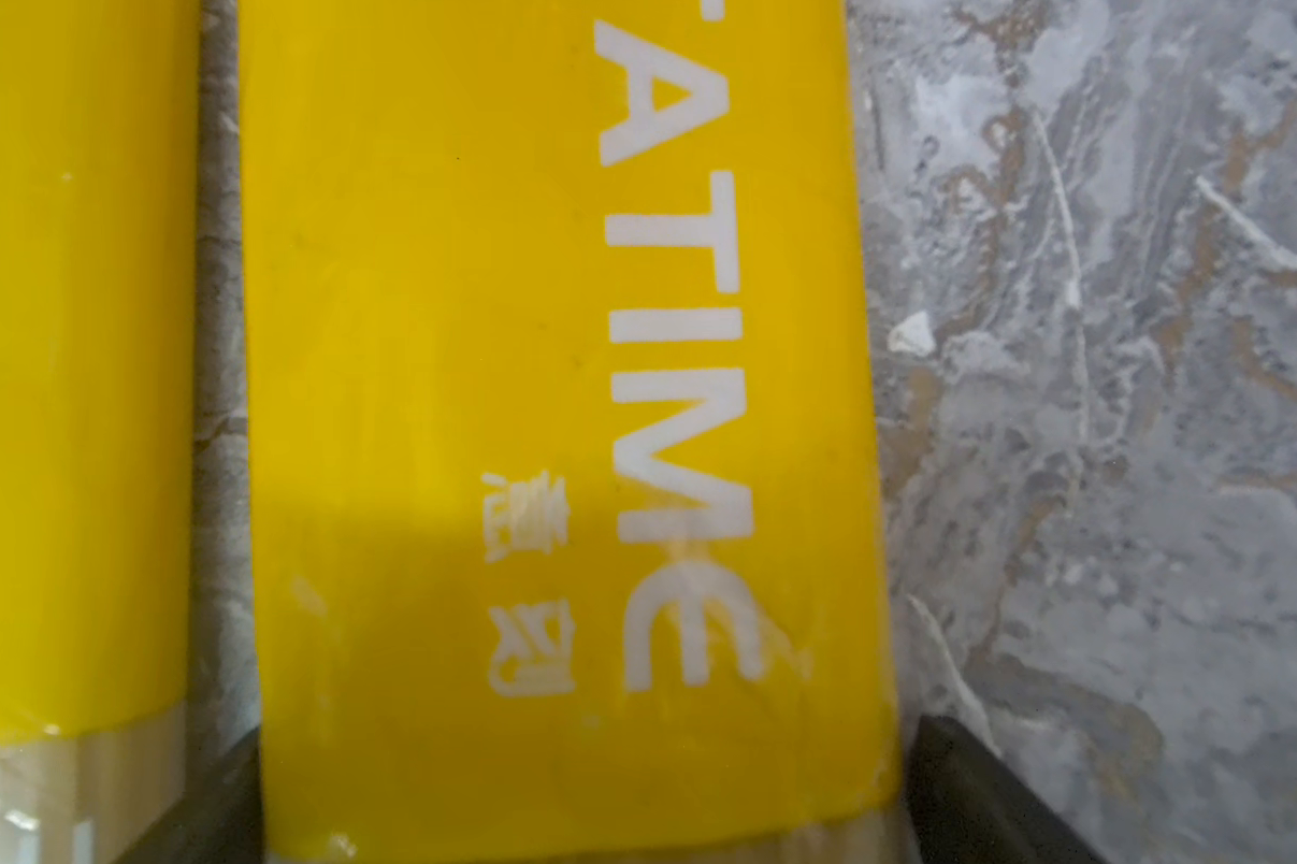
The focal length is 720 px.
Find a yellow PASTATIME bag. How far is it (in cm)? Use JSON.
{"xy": [575, 575], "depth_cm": 7.7}
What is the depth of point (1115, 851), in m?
0.093
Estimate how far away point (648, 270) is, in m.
0.080
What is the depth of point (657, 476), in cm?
7.8
